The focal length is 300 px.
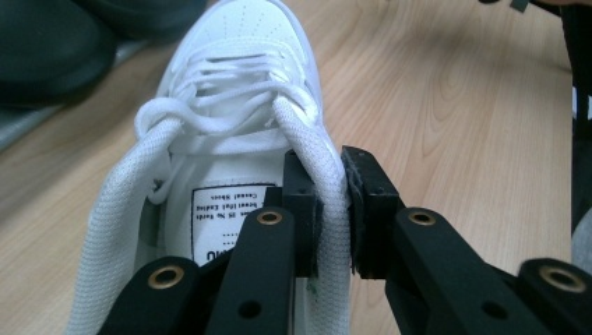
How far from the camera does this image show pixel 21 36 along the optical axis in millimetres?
181

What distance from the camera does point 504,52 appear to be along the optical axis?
13.59 inches

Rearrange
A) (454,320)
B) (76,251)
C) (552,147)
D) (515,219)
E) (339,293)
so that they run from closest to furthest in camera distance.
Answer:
(454,320) < (339,293) < (76,251) < (515,219) < (552,147)

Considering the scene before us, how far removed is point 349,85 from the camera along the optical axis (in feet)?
0.88

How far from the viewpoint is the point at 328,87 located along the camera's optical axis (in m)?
0.26

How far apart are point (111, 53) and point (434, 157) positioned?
248 millimetres

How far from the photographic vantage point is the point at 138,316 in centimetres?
5.0

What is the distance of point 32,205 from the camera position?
6.71 inches

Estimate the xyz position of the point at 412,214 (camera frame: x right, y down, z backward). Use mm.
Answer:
(29, 12, -76)

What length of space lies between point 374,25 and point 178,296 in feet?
1.10

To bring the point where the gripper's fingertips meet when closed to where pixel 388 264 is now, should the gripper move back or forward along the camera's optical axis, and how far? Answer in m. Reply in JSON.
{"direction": "back", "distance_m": 0.029}

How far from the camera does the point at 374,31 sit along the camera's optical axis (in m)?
0.32

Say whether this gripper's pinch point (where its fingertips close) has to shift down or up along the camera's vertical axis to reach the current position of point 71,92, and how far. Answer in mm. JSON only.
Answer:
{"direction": "up", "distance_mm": 47}

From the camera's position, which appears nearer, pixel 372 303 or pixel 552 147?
pixel 372 303

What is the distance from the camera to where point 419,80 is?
0.29 m

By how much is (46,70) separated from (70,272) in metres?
0.12

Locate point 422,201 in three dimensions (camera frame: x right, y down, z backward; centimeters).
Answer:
(9.3, 2.5, -22.3)

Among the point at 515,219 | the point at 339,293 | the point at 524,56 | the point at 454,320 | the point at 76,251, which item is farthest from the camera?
the point at 524,56

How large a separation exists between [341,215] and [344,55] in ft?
0.77

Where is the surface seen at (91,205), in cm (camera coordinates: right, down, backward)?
(-12.0, 2.2, -17.7)

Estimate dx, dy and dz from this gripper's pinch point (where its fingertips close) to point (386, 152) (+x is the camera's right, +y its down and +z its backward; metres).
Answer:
(0.061, -0.014, -0.127)

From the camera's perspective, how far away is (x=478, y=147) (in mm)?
262

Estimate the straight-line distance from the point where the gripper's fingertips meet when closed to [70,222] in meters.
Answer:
0.15

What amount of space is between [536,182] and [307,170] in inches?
10.17

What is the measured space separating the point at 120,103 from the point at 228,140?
0.13 metres

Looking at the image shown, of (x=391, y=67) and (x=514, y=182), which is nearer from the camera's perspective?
(x=514, y=182)

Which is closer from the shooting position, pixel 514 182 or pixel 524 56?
pixel 514 182
